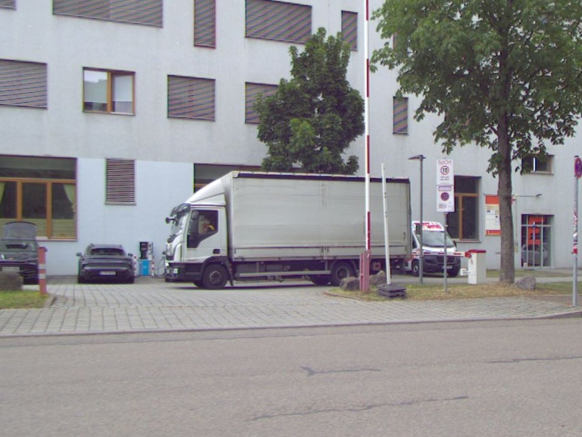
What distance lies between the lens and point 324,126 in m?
25.6

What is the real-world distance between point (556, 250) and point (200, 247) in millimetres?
24563

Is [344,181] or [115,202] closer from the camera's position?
[344,181]

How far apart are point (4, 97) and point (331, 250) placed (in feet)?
52.2

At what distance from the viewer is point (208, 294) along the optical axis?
510 inches

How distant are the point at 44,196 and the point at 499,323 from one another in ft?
72.6

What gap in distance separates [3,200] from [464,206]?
25803 mm

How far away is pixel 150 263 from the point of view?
27.4 m

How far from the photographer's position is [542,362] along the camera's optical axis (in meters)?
6.88

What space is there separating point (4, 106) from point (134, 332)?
20938 millimetres

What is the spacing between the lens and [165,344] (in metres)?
7.79

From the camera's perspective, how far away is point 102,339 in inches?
321

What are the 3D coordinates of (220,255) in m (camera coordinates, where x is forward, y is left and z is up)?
(18.72, 2.11, -1.10)

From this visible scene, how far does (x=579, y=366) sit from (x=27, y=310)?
8.29 metres

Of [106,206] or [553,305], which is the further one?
[106,206]

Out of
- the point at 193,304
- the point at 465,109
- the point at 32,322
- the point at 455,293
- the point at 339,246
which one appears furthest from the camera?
the point at 339,246

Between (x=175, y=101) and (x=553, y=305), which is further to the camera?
(x=175, y=101)

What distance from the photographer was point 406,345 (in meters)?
7.80

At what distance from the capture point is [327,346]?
25.1 feet

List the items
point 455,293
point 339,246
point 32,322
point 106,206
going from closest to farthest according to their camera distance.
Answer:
point 32,322, point 455,293, point 339,246, point 106,206

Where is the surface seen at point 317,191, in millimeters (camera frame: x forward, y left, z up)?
(19677, -862, 803)

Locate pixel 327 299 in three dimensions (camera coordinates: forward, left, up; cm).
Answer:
(1246, -74, -158)

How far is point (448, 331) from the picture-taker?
29.3ft
